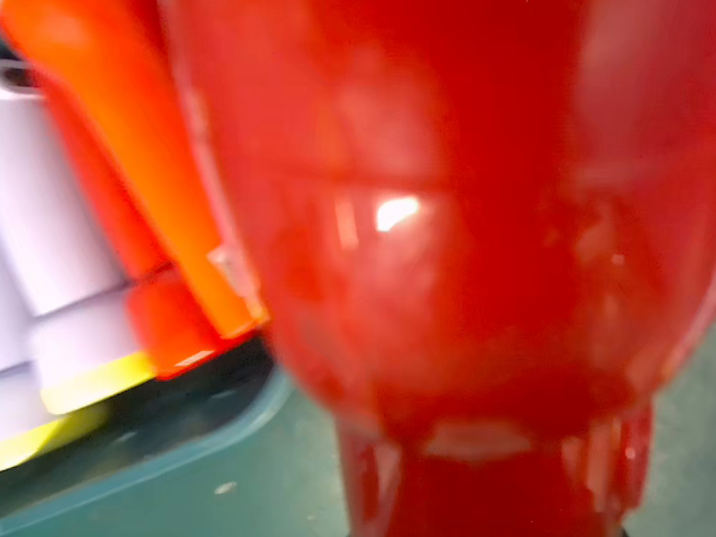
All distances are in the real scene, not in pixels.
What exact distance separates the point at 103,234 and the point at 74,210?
0.01 m

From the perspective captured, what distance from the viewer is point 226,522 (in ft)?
0.83

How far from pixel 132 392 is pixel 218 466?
0.05 metres

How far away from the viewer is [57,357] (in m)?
0.20

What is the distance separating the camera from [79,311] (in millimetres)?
204

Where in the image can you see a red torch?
(482, 194)

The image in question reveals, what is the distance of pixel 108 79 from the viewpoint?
0.16m

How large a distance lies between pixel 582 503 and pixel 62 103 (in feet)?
0.66

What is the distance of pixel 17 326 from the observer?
0.752 ft

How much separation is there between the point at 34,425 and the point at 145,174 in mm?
117

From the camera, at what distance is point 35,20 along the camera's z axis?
15.9cm

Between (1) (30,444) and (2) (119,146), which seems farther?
(1) (30,444)

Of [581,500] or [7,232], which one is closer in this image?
[581,500]

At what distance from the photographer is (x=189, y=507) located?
0.850 feet

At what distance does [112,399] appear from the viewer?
0.24 m

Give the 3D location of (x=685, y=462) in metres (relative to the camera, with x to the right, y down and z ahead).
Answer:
(0.128, 0.071, 0.169)

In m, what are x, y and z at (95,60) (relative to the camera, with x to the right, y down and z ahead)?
(-0.072, -0.055, 0.160)
